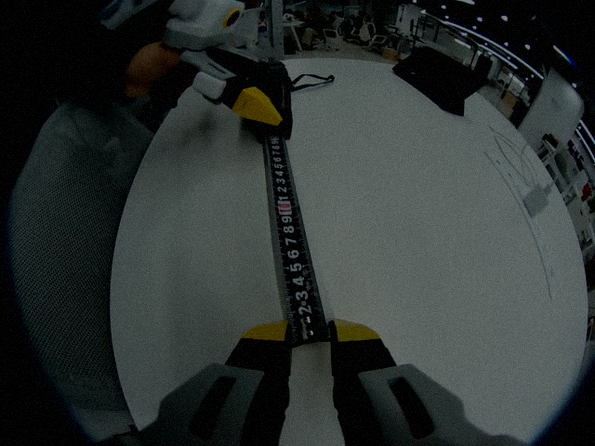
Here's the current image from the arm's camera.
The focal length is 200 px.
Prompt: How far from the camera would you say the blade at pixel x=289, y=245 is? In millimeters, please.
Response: 139

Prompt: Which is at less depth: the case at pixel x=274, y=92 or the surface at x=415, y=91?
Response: case at pixel x=274, y=92

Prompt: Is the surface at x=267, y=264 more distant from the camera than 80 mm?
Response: Yep.

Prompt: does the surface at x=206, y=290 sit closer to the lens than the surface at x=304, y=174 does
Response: Yep.

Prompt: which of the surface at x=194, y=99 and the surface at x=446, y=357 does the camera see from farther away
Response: surface at x=194, y=99

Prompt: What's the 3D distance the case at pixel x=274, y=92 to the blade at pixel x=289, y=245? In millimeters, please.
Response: 152

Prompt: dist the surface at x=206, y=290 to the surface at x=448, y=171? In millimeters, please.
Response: 294

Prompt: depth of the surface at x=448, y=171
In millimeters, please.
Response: 196

